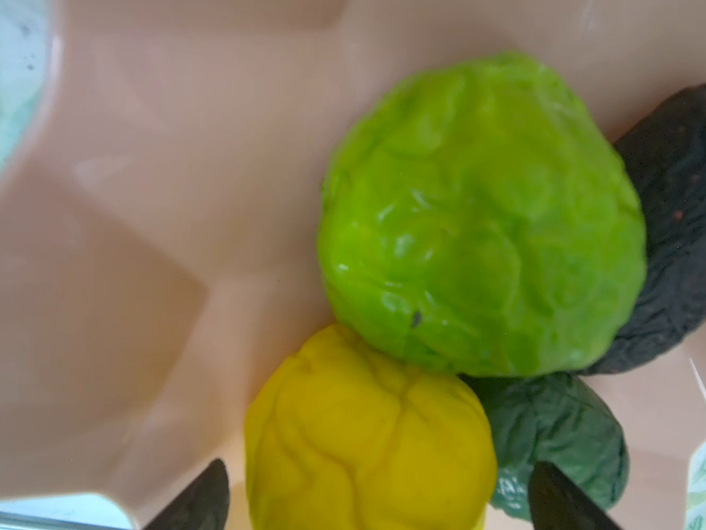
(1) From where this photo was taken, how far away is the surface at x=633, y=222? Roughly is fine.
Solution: 64 millimeters
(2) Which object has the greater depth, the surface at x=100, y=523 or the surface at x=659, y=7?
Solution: The surface at x=100, y=523
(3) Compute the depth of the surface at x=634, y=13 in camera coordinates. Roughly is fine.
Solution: 88 millimeters
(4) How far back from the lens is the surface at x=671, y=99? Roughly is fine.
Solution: 86 millimeters
